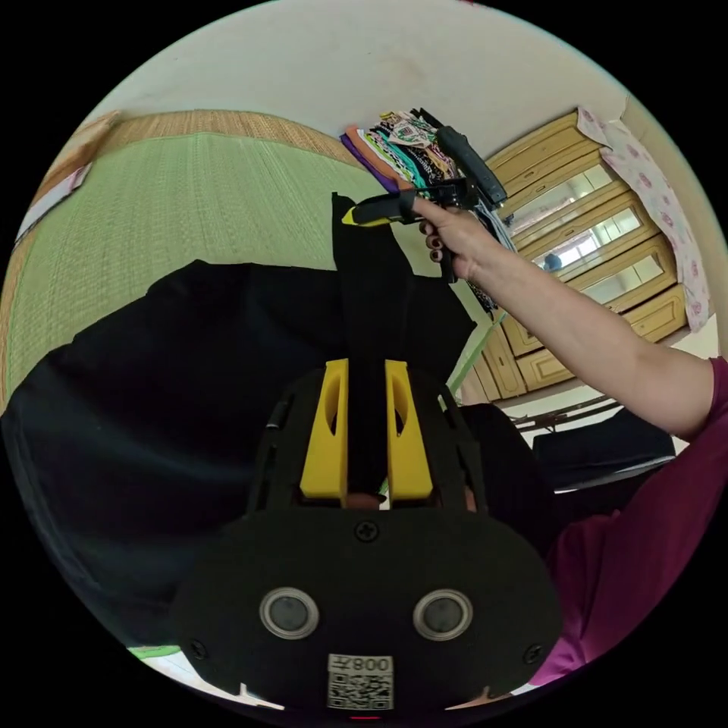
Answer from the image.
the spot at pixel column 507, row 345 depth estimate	189.0 cm
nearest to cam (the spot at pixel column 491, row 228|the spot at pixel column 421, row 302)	The spot at pixel column 421, row 302
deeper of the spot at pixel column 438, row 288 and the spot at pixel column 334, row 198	The spot at pixel column 438, row 288
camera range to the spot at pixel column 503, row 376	210.6 cm
